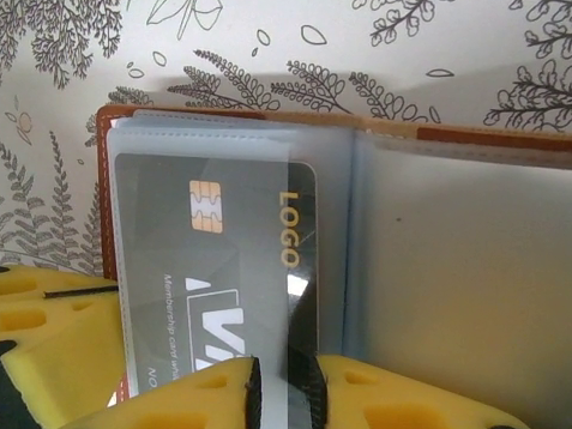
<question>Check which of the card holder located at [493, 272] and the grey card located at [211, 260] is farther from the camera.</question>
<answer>The grey card.</answer>
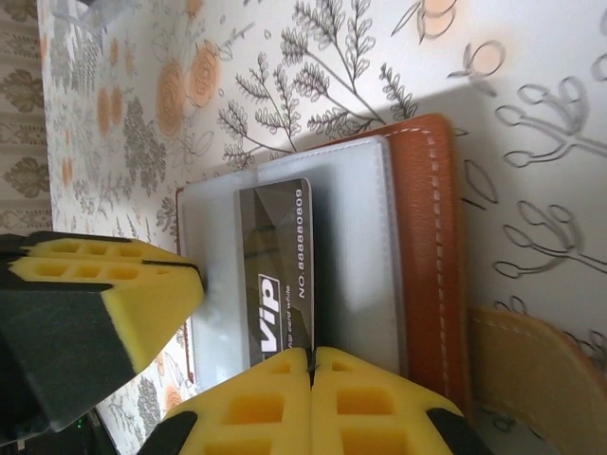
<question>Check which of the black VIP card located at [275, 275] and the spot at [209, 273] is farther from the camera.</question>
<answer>The spot at [209, 273].</answer>
